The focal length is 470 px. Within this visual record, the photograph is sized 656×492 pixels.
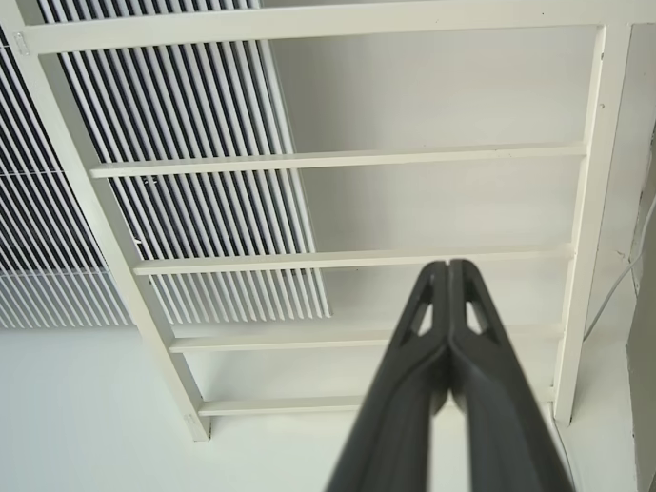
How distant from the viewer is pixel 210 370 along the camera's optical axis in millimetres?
1207

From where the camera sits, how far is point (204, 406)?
45.88 inches

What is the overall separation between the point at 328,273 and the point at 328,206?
6.74 inches

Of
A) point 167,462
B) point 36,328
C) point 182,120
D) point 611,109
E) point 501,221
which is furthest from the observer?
point 36,328

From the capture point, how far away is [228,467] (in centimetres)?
116.0

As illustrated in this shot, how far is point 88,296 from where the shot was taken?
1304mm

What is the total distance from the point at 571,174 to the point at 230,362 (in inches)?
35.58

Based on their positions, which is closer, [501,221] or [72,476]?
[501,221]

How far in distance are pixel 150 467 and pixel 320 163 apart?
0.89 m

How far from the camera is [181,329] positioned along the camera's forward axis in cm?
114.6

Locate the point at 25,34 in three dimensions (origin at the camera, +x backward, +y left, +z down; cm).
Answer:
(-74.3, 42.1, -30.0)

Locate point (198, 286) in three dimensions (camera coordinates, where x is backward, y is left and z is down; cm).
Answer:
(-106.0, 26.2, 8.5)

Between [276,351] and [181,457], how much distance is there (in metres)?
0.33

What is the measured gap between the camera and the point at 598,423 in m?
0.96

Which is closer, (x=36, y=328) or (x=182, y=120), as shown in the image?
(x=182, y=120)

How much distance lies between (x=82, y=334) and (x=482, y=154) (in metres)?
1.16

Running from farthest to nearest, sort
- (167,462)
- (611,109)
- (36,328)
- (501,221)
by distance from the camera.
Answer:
(36,328) → (167,462) → (501,221) → (611,109)

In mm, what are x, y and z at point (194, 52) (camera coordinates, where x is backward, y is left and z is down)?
(-789, 205, -305)

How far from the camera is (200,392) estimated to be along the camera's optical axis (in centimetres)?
119.7

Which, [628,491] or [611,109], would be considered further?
[628,491]

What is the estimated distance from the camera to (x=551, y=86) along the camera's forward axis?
843mm

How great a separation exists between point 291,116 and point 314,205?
0.669 ft

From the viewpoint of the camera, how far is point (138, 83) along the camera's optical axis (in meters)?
0.83
